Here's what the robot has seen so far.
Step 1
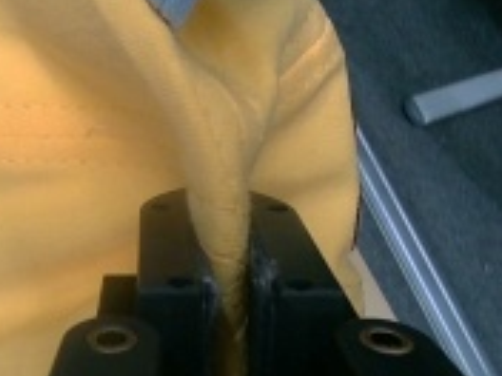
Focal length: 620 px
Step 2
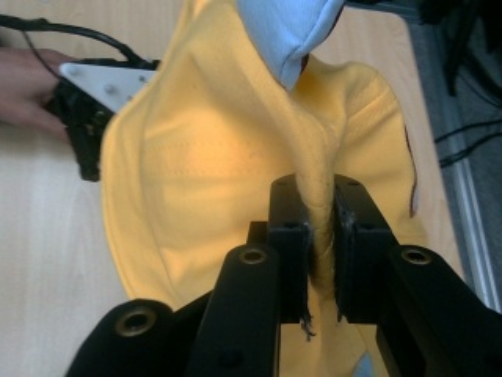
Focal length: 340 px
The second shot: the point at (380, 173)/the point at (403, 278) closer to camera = the point at (403, 278)
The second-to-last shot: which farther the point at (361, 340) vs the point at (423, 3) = the point at (423, 3)
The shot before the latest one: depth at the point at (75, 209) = 14 cm
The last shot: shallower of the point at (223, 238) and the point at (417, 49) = the point at (223, 238)
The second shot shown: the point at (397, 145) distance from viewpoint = 15 cm
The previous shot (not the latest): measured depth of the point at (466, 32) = 167 cm
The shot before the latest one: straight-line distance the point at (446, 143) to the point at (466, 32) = 35 cm
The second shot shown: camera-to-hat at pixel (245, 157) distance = 15 cm
